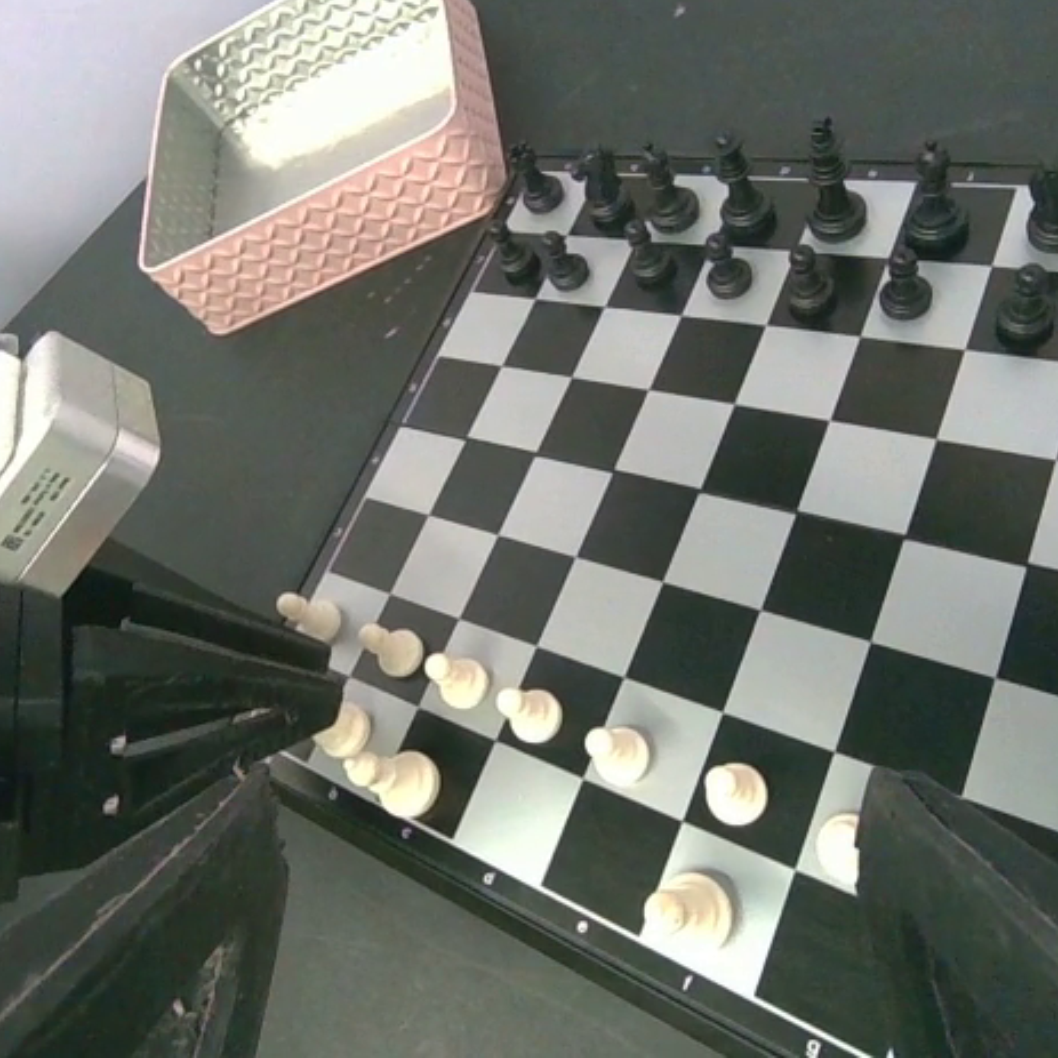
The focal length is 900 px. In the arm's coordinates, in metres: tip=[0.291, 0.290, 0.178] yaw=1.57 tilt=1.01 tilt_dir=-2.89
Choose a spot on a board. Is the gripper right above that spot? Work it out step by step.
Board: at (844, 544)
Where the gripper would land: (793, 928)
Gap right in the picture ~ 0.027 m
Gap up in the picture ~ 0.099 m
Picture right, in the arm's axes = (cos(yaw), sin(yaw)) = (cos(1.57), sin(1.57)) = (0.001, 1.000)
Picture up, in the arm's axes = (-sin(yaw), cos(yaw)) = (-1.000, 0.001)
Move = gap right * picture right + gap up * picture up = 0.027 * (0.001, 1.000) + 0.099 * (-1.000, 0.001) = (-0.099, 0.027) m
Target = tip + move = (0.291, 0.290) + (-0.099, 0.027) = (0.192, 0.317) m
Length of the move = sqrt((-0.099)**2 + 0.027**2) = 0.103 m
Lined up (within 0.02 m)? 0.103 >= 0.02, so no
